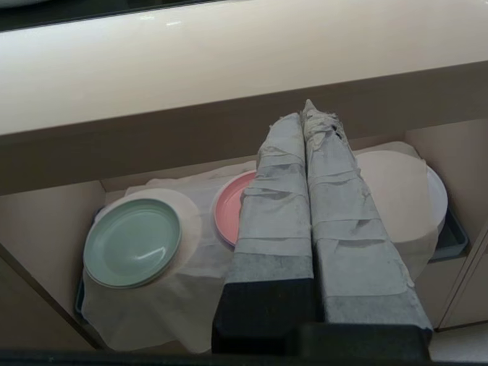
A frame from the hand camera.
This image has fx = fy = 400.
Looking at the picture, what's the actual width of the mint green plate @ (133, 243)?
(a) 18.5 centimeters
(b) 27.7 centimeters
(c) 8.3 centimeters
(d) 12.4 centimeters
(a) 18.5 centimeters
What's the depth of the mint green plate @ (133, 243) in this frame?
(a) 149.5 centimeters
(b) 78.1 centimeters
(b) 78.1 centimeters
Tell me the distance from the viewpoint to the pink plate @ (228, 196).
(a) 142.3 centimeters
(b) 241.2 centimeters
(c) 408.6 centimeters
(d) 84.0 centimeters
(d) 84.0 centimeters
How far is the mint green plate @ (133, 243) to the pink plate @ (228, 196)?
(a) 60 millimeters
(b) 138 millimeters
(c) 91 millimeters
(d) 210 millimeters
(d) 210 millimeters
